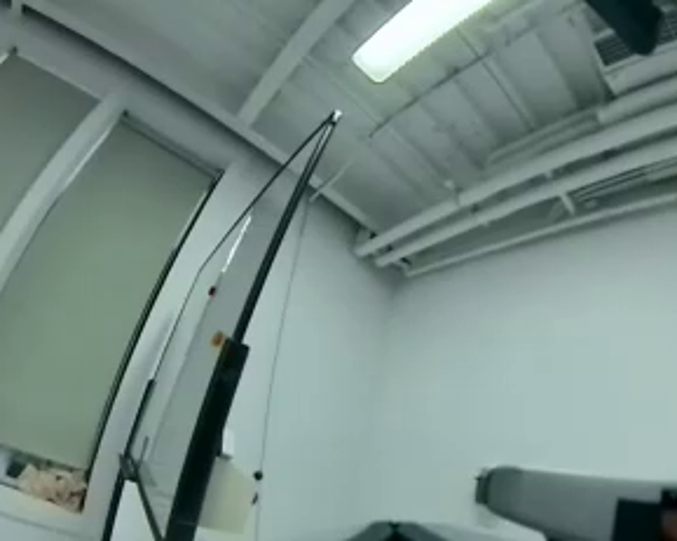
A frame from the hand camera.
dist the spot at column 174, row 48 to the spot at column 575, row 73 (m)	2.13
dist the spot at column 603, row 300 to the spot at column 125, row 514 (m)	2.48
dist the spot at column 511, row 455 to the spot at column 476, row 467 (m)	0.19
camera depth of the spot at column 174, row 48 (m)	1.94
camera-to-spot at column 125, row 514 distance (m)	1.27
the spot at column 476, row 467 distance to camera (m)	1.43
closest between the spot at column 383, row 333 and the spot at column 511, row 455	spot at column 511, row 455
